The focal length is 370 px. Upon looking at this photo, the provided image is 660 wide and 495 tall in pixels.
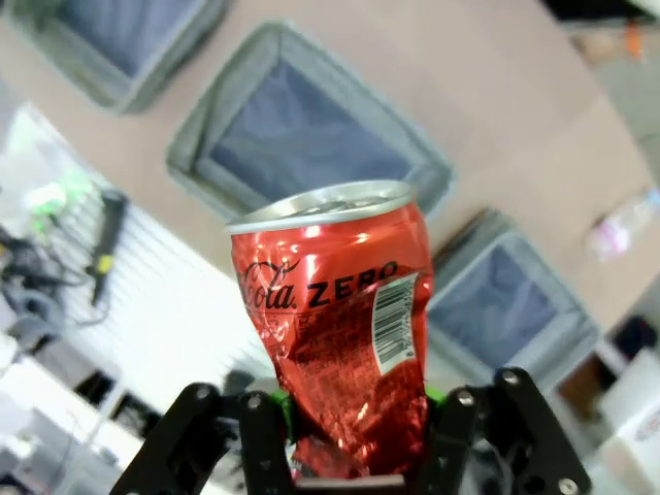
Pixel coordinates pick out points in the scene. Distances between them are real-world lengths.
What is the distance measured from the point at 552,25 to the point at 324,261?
537 millimetres

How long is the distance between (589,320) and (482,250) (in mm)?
253

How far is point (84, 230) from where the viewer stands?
0.642 m

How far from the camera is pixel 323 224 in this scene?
91 millimetres

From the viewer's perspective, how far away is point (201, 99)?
0.370m

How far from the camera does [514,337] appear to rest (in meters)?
0.567

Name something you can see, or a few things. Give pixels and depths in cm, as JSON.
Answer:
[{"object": "can", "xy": [335, 310], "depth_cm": 9.7}]

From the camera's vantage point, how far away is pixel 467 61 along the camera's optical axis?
0.418 meters

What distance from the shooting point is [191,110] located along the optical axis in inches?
14.50

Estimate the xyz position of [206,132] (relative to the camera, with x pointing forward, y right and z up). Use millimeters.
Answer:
(435, -152, 153)

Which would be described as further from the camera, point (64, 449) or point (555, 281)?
point (64, 449)

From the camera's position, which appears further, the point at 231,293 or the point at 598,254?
the point at 231,293

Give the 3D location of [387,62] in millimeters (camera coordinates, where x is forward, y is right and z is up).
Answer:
(423, 71, 240)

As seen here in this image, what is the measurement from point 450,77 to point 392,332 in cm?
42.9

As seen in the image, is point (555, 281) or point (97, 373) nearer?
point (555, 281)

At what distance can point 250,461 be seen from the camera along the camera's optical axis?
8.2 centimetres

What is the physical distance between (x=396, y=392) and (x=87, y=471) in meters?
1.027

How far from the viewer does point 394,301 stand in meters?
0.103
